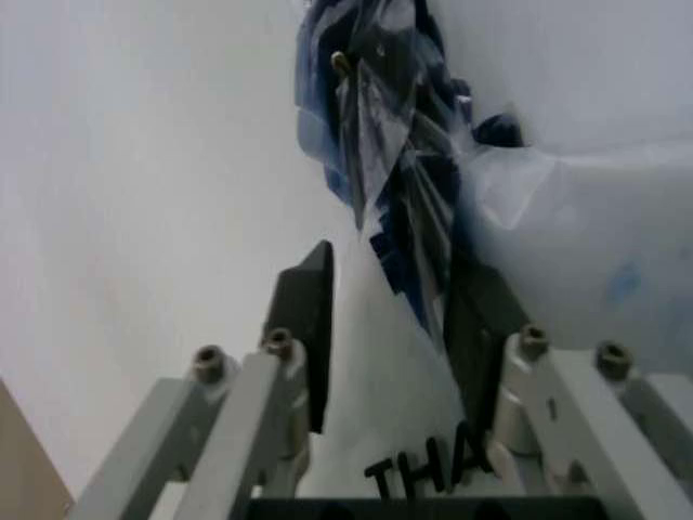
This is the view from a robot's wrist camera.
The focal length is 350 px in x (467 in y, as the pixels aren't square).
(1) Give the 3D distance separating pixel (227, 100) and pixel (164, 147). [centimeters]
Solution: 6.1 centimeters
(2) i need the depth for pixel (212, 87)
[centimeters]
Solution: 17.8 centimeters
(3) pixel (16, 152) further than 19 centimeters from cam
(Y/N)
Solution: Y
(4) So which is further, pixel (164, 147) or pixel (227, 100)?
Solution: pixel (164, 147)
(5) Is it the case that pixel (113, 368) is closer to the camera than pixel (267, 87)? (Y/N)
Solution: N
